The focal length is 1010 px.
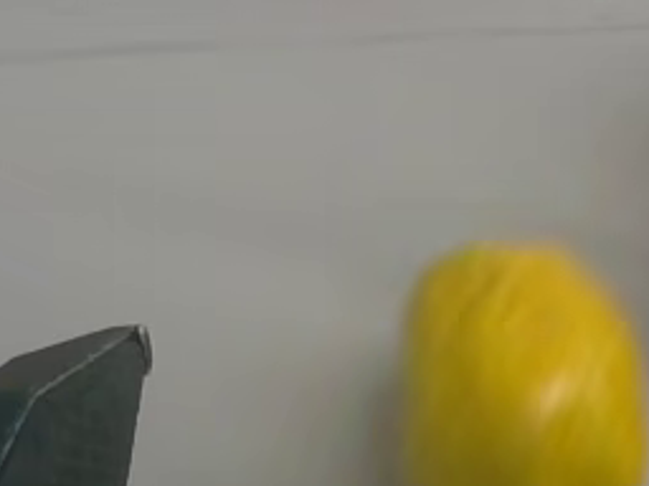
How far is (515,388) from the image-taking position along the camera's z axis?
17.4 cm

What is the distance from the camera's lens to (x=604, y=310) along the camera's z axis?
18.6 centimetres

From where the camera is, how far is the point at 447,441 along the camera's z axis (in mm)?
180

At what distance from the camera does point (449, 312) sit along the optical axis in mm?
188

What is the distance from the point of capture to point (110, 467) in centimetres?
8.9

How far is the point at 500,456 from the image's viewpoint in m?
0.17

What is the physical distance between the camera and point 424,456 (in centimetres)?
18.6

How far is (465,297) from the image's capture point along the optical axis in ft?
0.62

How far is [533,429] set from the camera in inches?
6.78
